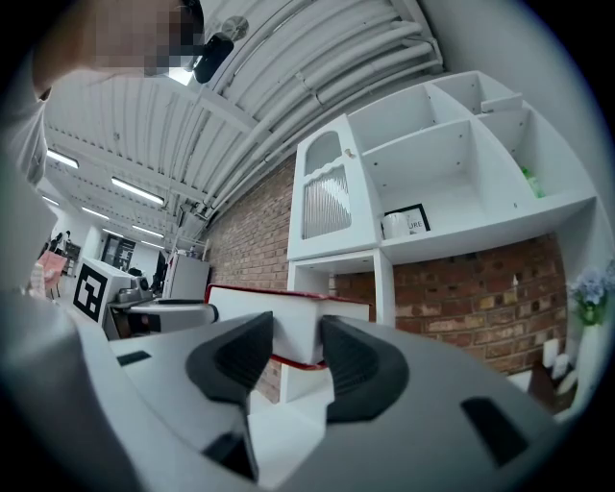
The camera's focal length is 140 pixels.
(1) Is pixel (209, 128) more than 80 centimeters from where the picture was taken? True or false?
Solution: true
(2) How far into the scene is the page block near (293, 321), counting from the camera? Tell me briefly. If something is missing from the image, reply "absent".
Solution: It's 9.7 centimeters away.
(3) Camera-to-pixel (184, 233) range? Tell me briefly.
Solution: Close to 369.4 centimeters.
